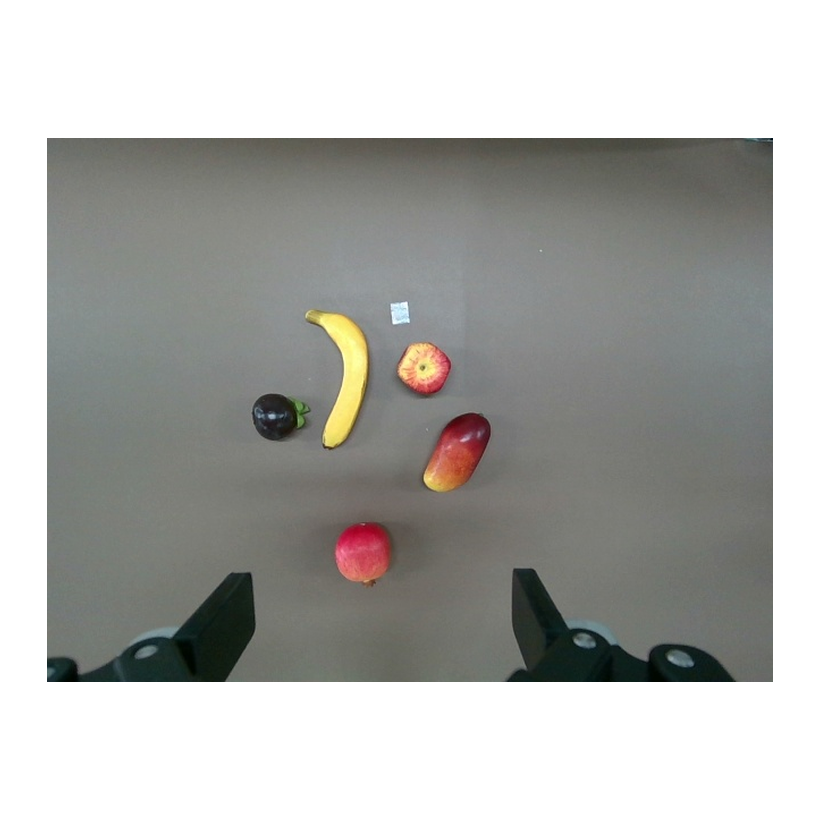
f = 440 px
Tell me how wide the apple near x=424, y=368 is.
Something like 6.6 centimetres.

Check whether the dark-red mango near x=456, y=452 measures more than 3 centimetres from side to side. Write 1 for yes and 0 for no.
1

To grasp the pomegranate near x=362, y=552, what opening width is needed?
Maybe 7.5 centimetres.

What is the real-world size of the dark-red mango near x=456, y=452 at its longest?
Roughly 11.9 centimetres at its longest.

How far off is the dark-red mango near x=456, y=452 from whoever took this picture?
That's 58.2 centimetres.

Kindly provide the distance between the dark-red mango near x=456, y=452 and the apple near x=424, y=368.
It comes to 11.8 centimetres.

